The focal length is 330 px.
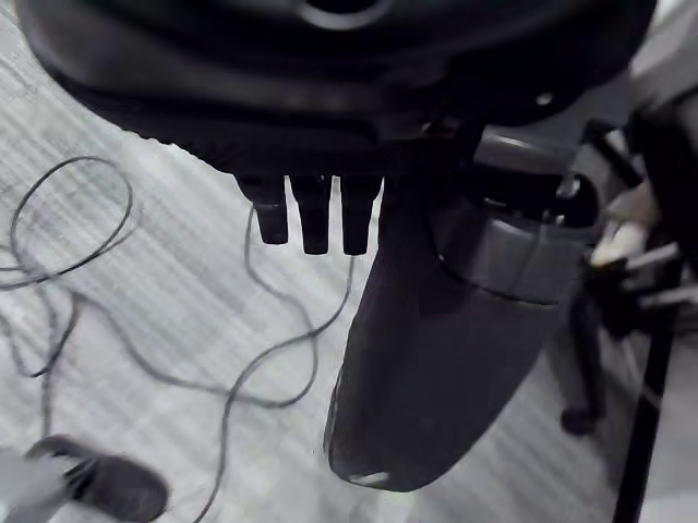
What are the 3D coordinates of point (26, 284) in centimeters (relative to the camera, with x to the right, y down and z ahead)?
(-55.7, 1.6, 53.2)

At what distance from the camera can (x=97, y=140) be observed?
653 millimetres

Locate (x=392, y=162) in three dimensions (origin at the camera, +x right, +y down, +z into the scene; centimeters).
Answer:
(0.5, -2.2, 6.4)

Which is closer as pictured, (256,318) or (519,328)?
(519,328)

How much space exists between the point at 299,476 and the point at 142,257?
0.483 metres

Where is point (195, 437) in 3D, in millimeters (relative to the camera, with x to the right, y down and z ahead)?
(-280, 265, 540)

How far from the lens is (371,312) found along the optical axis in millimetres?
75

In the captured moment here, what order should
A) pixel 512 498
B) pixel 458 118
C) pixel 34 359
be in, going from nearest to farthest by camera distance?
pixel 458 118
pixel 34 359
pixel 512 498

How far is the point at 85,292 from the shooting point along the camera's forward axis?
55.8cm

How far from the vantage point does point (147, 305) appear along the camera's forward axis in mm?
582

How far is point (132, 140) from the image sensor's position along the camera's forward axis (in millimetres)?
678

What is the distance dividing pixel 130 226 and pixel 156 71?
2.344ft

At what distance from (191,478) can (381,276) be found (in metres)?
0.616

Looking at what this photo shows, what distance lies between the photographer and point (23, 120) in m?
0.618

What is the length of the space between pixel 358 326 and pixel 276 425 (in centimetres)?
58.8

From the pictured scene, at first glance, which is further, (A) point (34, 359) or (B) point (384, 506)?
(B) point (384, 506)

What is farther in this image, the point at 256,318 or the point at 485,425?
the point at 256,318

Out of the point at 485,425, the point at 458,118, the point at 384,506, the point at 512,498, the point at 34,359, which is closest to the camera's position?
the point at 458,118

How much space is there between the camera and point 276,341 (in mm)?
637

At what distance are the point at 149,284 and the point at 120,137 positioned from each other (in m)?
0.327

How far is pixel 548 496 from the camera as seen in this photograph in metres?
0.753

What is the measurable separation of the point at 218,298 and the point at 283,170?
2.024ft

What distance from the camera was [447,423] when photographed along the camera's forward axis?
0.251ft
